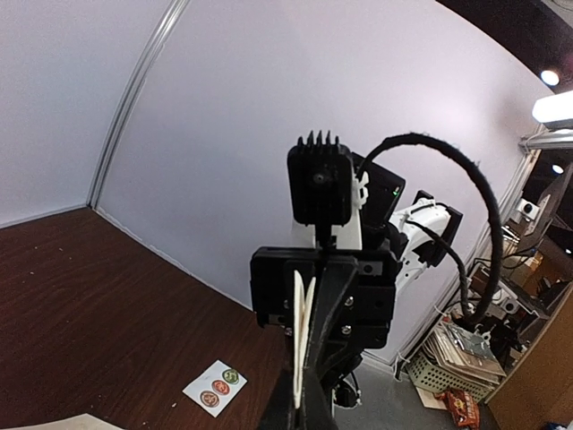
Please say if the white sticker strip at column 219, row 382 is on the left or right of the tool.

left

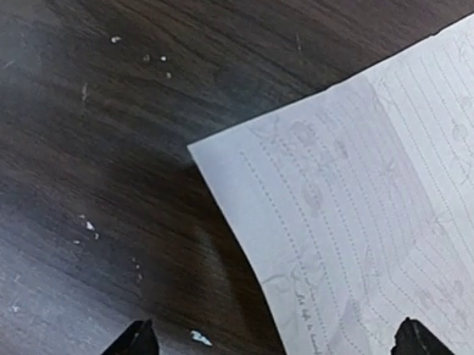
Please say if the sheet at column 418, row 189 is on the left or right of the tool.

right

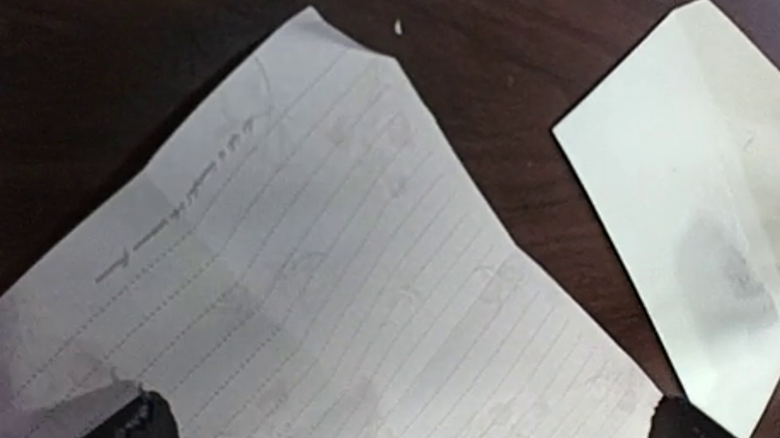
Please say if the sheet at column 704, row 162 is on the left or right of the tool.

right

